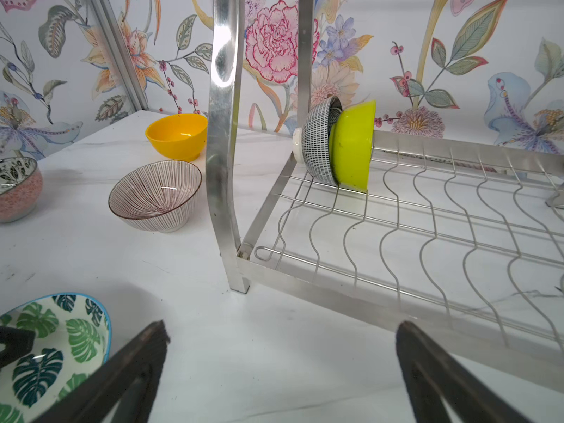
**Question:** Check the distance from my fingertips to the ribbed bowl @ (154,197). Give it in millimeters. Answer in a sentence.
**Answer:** The ribbed bowl @ (154,197) lies roughly 321 millimeters from the fingertips.

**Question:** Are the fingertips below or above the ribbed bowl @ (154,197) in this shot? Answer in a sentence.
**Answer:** In the shot, the fingertips are below the ribbed bowl @ (154,197).

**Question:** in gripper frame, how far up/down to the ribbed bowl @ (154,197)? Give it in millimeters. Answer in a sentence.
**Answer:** In the end effector's frame, the vertical correction needed to align with the ribbed bowl @ (154,197) is 67 millimeters down.

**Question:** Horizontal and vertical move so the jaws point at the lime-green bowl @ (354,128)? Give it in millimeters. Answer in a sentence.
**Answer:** In the wrist camera view, aligning the jaws with the lime-green bowl @ (354,128) takes a move of 92 millimeters right and 34 millimeters up.

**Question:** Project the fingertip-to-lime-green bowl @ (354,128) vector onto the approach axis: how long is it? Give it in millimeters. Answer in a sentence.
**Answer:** Measured along the approach axis, the fingertips are short of the lime-green bowl @ (354,128) by 220 millimeters.

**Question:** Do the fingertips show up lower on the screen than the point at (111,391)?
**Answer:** No.

